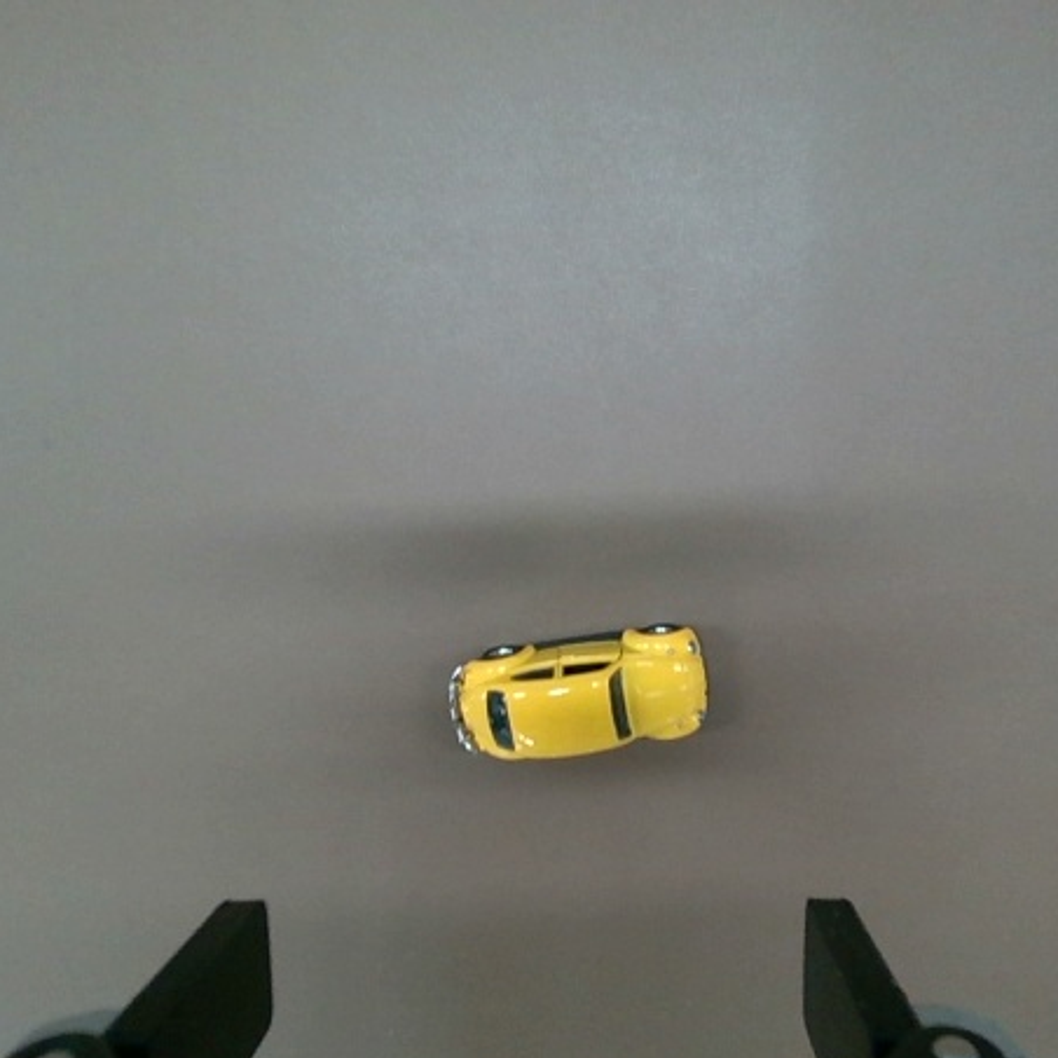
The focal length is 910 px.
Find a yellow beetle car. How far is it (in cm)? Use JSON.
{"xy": [572, 696], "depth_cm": 36.8}
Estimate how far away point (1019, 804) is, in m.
0.41
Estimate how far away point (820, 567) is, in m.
0.39
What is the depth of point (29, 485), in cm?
38.2
